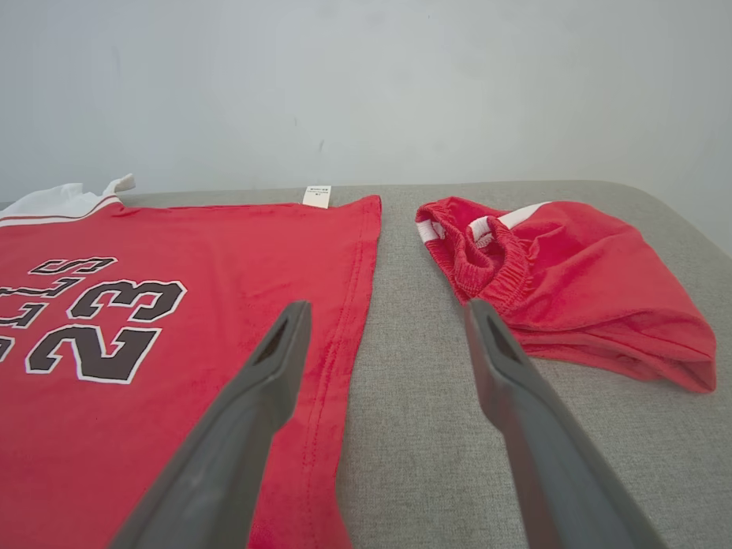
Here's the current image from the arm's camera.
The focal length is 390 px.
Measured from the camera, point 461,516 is 18.1 centimeters away.
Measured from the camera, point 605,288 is 23.0 centimeters away.
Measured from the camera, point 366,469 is 19.9 centimeters away.
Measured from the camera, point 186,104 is 56.2 centimeters away.
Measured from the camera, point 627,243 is 26.9 centimeters away.
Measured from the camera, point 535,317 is 22.4 centimeters away.
